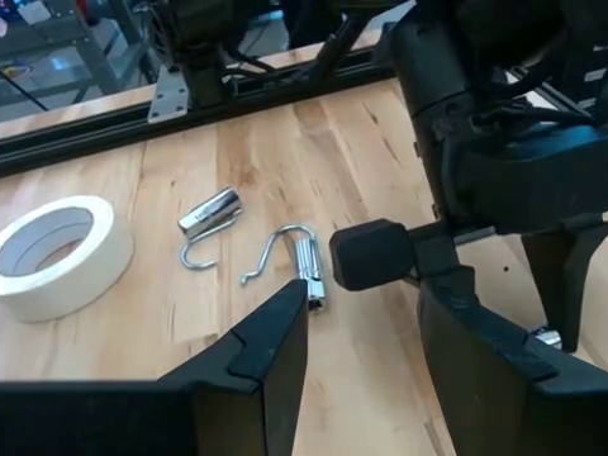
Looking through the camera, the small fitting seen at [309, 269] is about 29.7 centimetres away.
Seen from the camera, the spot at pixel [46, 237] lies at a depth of 39.3 centimetres.
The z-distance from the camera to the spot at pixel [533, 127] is 18.3 centimetres.
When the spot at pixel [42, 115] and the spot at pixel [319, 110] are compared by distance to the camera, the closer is the spot at pixel [319, 110].
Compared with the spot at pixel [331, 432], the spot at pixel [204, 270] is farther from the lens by 11.4 centimetres.
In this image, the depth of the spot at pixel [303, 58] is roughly 61.9 centimetres.
